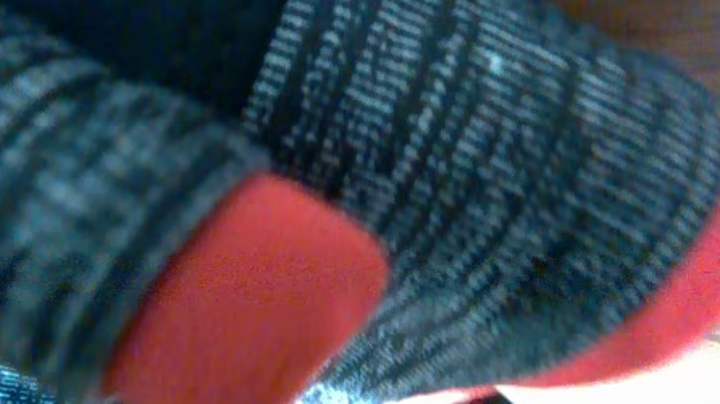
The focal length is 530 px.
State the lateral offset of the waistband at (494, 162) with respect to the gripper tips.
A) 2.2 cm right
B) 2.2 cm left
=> A
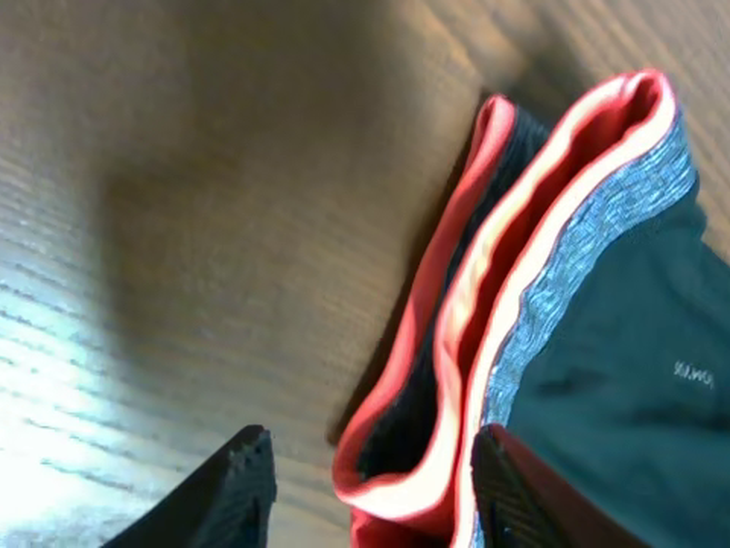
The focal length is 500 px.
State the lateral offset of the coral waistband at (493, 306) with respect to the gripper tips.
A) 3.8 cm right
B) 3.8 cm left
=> A
